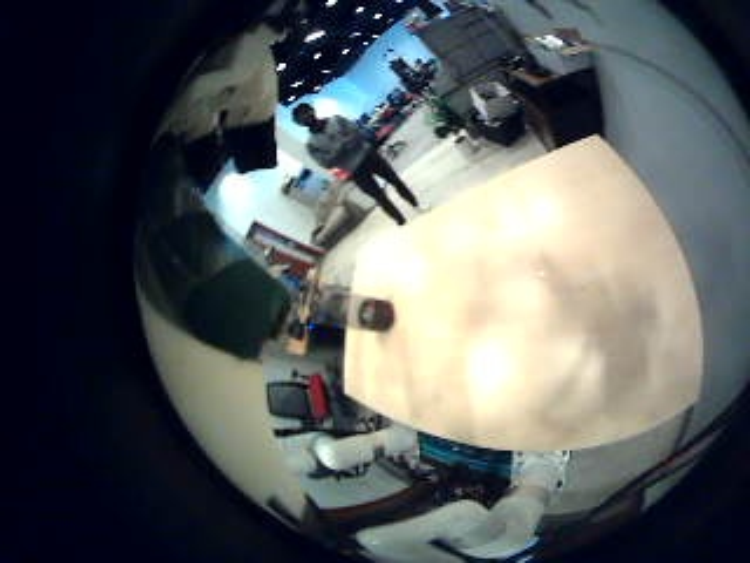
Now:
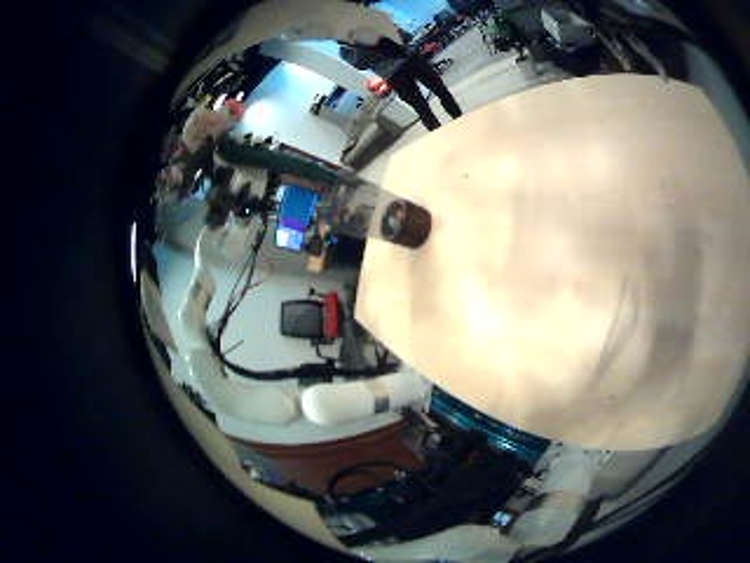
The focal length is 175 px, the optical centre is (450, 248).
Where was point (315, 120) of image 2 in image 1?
[284, 200]
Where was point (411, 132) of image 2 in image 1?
[372, 218]
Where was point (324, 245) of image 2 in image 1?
[305, 329]
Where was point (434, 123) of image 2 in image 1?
[391, 209]
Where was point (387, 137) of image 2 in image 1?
[353, 220]
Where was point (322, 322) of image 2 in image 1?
[308, 402]
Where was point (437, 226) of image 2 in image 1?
[399, 315]
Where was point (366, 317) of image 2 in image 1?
[355, 391]
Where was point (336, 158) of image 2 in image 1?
[306, 237]
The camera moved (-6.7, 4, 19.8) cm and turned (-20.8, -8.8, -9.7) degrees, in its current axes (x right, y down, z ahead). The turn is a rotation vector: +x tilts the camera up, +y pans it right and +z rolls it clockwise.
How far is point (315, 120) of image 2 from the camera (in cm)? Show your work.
In image 1: (284, 200)
Lens distortion: too large to triangulate
Depth ≈ 255.8 cm
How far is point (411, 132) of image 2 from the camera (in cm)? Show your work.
In image 1: (372, 218)
Lens distortion: too large to triangulate
Depth ≈ 230.3 cm
